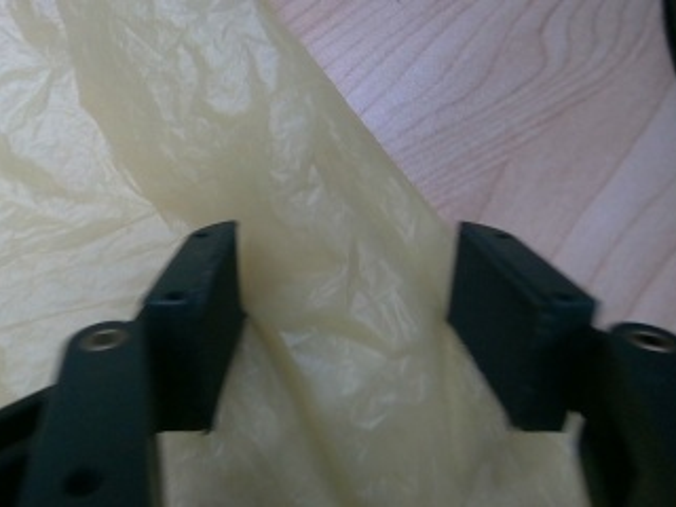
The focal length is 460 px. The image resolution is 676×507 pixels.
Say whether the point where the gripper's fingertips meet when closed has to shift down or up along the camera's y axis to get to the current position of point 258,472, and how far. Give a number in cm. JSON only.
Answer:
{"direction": "down", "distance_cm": 3.3}

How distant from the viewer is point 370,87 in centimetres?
13.0

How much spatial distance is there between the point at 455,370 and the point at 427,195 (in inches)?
1.80

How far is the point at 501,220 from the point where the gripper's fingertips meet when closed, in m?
0.042

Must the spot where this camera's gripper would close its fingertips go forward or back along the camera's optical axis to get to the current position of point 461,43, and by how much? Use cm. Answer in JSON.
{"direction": "forward", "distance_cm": 2.2}

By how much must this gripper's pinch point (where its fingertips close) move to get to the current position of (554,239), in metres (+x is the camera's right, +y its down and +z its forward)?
(0.051, -0.011, 0.003)

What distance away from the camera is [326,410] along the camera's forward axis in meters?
0.100

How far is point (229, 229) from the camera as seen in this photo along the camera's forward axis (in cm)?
8.9

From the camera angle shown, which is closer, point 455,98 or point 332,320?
point 332,320

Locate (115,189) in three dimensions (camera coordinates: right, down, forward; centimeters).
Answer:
(-5.1, -1.5, 10.2)

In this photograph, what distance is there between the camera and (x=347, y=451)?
98mm

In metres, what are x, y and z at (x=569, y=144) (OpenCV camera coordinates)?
(0.062, -0.029, 0.126)

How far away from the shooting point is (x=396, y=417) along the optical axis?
0.328 ft

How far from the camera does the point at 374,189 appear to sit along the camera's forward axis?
0.099 m

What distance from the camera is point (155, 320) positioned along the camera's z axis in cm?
6.8

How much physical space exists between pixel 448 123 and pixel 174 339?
93 mm

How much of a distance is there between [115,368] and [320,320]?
0.042m

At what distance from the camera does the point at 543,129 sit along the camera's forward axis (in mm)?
127

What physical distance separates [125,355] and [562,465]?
0.088 meters

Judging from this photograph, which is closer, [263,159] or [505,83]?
[263,159]

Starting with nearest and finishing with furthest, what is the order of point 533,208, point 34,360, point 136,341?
point 136,341 < point 34,360 < point 533,208

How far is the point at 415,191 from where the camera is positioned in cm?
11.6

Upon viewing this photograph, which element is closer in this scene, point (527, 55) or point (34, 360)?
point (34, 360)

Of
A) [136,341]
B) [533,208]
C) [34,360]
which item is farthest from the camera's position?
[533,208]

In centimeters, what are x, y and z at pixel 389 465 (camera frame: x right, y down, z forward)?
(1.1, 4.5, 9.8)
